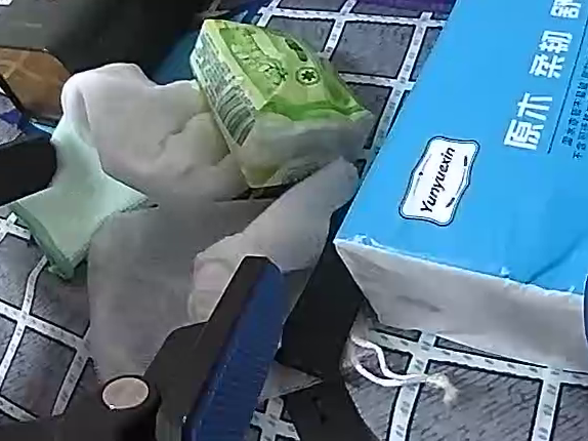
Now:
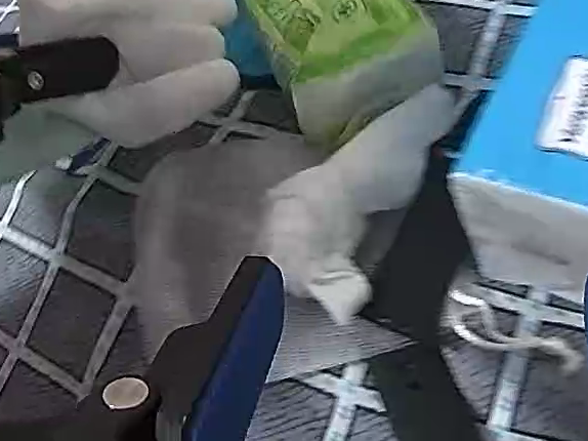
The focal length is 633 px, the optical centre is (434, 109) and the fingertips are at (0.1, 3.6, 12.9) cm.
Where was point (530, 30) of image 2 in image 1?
[403, 114]
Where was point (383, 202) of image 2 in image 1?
[295, 261]
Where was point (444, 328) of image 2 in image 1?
[346, 368]
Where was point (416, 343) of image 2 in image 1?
[324, 381]
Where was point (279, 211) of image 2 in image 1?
[207, 273]
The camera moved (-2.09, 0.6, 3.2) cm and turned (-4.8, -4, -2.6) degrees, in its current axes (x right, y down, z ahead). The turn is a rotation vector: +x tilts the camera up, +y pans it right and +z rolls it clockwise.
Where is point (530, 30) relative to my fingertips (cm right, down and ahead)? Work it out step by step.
Same point in image 1: (403, 114)
Lens distortion: small
Without the rotation = (403, 114) rotated by (4.8, 4, 2.6) degrees = (448, 60)
Shift in x = 448 - 530 = -82 px
Pixels from centre = 448 - 434 = 14 px
Depth = (focal length * move right - pixels from centre * move ahead) / shift = (633 * (-2.09) - 14 * 3.2) / (-82) = (-1322.97 - 44.8) / (-82) = -1367.77 / (-82) = 16.7 cm
Right of the camera = (x - centre x) * depth / focal length = (530 - 434) * 16.7 / 633 = 2.5 cm
Down from the camera = (y - centre y) * depth / focal length = (30 - 109) * 16.7 / 633 = -2.1 cm
From the fingertips = (right, down, depth) - fingertips = (2.5, -2.1, 16.7) - (0.1, 3.6, 12.9) = (2.4, -5.7, 3.8) cm
Would the fingertips close on that exact spot? no
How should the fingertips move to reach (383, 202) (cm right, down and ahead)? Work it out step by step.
Same point in image 1: (295, 261)
Lens distortion: too large to triangulate
Depth: about 18.7 cm
Right of the camera = (x - centre x) * depth / focal length = (383 - 434) * 18.7 / 633 = -1.5 cm
Down from the camera = (y - centre y) * depth / focal length = (202 - 109) * 18.7 / 633 = 2.7 cm
From the fingertips = (right, down, depth) - fingertips = (-1.5, 2.7, 18.7) - (0.1, 3.6, 12.9) = (-1.6, -0.9, 5.8) cm
Would the fingertips close on that exact spot? no
